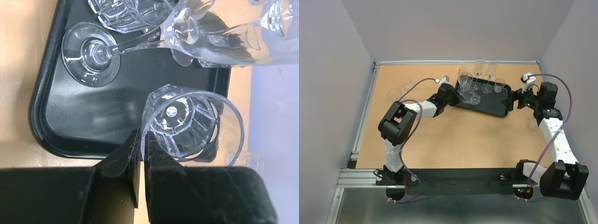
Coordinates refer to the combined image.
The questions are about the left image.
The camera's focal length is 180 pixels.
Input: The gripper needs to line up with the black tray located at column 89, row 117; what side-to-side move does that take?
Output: left: 57mm
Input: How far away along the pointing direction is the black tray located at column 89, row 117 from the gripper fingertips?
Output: 35mm
